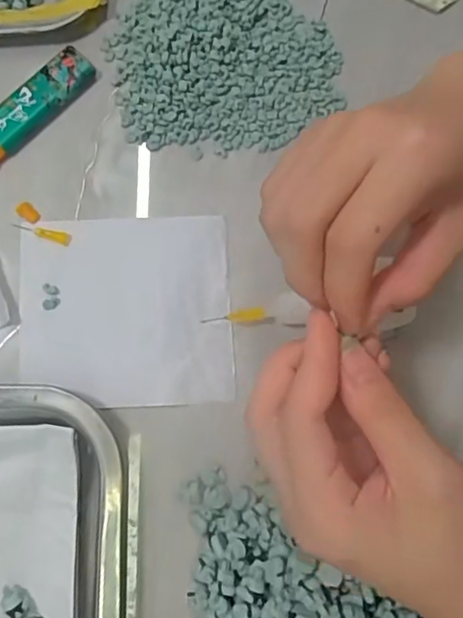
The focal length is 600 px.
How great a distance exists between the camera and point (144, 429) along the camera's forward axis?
30.1 cm

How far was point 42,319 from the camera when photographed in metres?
0.302

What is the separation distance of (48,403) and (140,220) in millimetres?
105

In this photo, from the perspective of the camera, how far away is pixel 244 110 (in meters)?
0.326

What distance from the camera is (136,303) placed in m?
0.308

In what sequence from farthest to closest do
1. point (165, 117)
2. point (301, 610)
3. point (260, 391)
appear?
1. point (165, 117)
2. point (301, 610)
3. point (260, 391)

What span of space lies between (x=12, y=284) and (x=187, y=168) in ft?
0.368

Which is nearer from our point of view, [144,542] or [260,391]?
[260,391]

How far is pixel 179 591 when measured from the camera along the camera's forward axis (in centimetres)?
29.3

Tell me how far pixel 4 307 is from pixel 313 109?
0.199m

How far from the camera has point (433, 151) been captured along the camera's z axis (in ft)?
0.650

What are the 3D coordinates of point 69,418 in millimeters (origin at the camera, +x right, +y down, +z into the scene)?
(-78, 51, 281)

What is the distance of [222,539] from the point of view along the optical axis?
29.3 cm

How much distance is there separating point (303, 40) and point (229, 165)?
0.282 ft

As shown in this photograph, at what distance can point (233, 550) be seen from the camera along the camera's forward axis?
0.284 metres

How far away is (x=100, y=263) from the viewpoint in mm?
308

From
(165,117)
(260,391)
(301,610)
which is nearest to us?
(260,391)

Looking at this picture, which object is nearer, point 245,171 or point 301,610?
point 301,610

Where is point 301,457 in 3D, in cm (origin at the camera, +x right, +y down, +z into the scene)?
(2.3, 5.0, 21.7)

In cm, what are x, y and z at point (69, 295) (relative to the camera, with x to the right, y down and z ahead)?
(-8.5, -0.8, 30.4)

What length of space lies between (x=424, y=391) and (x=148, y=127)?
20.1 centimetres

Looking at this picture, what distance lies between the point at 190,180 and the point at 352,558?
0.196m
